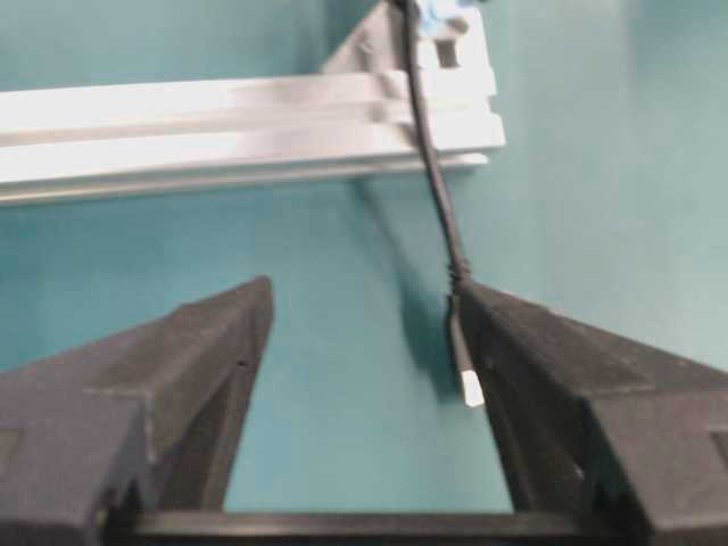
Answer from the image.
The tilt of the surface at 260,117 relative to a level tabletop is 41°.
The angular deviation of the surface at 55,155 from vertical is 89°.
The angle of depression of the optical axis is 76°.
